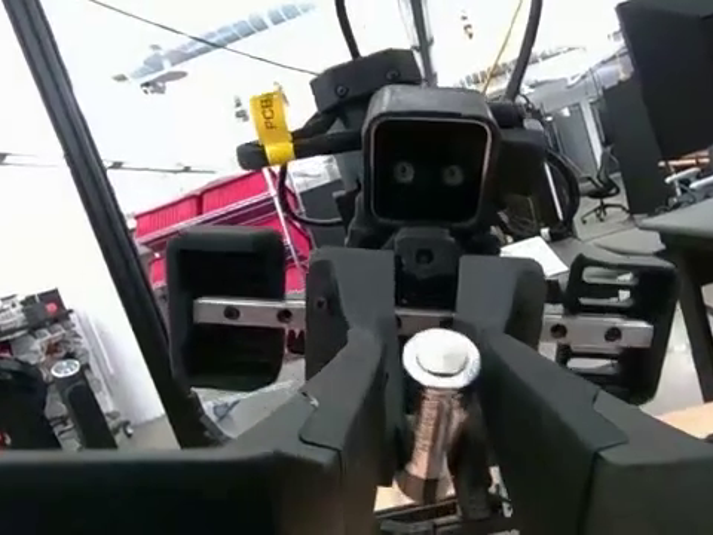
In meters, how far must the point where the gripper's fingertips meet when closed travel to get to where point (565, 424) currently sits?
0.046

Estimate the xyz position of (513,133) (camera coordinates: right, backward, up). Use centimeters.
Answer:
(7.0, -20.9, 6.0)

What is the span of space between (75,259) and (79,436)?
6.920ft

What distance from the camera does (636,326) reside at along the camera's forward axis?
187mm

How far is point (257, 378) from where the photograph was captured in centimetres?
21.1

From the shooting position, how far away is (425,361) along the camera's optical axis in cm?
9.5

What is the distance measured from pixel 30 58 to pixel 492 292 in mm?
709

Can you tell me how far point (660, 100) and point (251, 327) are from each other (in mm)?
1082

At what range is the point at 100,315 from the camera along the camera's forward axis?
3.978m

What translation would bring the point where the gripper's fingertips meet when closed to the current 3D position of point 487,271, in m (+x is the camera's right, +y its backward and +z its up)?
(0.031, -0.069, 0.017)

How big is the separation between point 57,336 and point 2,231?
35.98 inches

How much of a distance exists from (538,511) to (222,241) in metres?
0.166

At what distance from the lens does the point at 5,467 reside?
3.5 cm

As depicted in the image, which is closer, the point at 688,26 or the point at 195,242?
the point at 195,242

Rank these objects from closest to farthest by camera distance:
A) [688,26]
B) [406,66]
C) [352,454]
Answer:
[352,454] → [406,66] → [688,26]

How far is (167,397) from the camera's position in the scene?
2.214ft

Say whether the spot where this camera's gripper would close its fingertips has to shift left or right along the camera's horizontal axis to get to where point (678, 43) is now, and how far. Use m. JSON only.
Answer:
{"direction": "right", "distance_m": 0.641}

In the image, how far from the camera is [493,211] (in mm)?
205

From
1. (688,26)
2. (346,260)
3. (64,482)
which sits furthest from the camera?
(688,26)

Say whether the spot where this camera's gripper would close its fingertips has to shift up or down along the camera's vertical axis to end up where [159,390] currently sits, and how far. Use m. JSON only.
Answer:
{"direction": "down", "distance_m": 0.149}

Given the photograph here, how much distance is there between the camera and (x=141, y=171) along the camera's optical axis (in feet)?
13.331

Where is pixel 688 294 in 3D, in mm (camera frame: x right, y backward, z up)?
(806, -1109, -67)

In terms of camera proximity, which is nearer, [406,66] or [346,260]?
[346,260]

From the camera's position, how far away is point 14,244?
12.785 feet

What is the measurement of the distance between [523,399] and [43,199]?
4.642 metres

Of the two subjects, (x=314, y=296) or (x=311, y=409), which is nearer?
(x=311, y=409)

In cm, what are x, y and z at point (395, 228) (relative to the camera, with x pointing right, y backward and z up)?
(1.7, -21.0, 1.7)
